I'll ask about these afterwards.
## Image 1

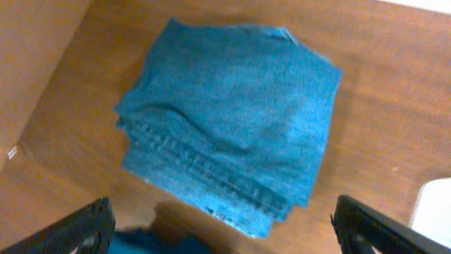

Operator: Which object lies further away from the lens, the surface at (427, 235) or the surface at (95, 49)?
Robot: surface at (95, 49)
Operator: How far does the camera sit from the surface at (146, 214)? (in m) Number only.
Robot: 0.325
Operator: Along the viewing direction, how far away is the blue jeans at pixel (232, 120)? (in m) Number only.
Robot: 0.274
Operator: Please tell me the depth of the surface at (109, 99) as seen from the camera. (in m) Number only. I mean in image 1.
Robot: 0.379
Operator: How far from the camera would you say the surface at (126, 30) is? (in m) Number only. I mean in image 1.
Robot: 0.403
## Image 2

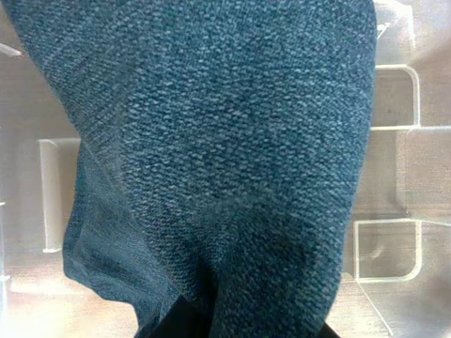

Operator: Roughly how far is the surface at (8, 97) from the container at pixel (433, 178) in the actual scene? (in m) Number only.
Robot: 0.409
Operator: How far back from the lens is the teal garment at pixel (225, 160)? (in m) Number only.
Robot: 0.069
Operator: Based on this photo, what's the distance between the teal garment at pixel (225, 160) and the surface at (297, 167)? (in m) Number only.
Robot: 0.016
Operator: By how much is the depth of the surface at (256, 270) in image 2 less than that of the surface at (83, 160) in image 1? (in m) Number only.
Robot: 0.298
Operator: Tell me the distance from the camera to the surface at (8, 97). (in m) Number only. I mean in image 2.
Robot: 0.221
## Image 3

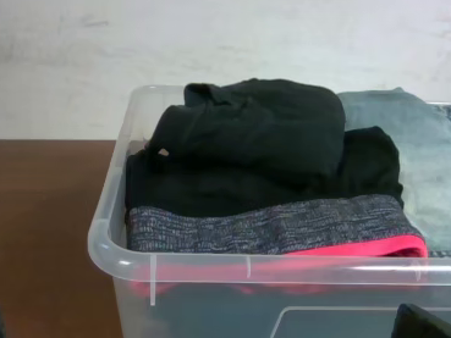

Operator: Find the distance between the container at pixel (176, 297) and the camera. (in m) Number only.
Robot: 0.188
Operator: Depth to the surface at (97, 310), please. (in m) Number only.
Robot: 0.310
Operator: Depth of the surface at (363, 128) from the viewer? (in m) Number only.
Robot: 0.346
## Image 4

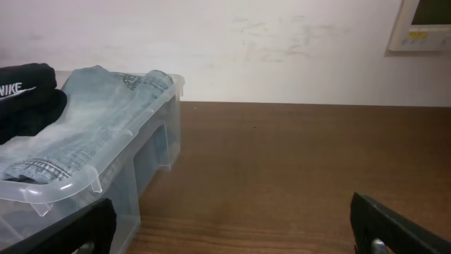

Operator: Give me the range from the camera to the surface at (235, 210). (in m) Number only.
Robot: 0.311
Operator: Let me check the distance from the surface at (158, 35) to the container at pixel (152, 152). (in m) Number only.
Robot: 0.345
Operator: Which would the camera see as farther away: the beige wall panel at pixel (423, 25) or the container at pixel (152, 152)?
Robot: beige wall panel
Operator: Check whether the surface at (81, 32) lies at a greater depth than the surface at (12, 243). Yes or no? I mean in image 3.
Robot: Yes.
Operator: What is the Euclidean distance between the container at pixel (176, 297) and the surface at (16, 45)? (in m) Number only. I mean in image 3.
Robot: 0.488
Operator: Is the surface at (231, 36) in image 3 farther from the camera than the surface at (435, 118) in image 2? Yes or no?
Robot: Yes.
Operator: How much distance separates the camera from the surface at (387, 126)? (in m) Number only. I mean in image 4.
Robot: 0.504
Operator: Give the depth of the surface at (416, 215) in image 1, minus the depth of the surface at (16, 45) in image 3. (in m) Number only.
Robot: -0.270
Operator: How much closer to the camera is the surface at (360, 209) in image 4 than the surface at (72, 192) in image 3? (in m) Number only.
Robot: 0.379
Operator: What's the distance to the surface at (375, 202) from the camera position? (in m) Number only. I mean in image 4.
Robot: 0.078
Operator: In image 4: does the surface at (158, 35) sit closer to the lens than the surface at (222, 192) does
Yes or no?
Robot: No.
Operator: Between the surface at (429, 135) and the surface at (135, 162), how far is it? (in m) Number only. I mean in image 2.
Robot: 0.363
